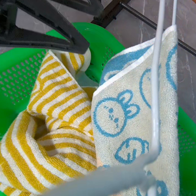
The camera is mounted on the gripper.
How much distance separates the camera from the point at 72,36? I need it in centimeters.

17.9 cm

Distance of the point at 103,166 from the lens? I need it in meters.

0.253 m

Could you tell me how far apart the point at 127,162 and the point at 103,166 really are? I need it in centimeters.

3.2 cm

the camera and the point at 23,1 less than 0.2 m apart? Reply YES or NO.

YES

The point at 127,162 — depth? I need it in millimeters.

239 mm

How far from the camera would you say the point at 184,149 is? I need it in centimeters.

31.8 cm

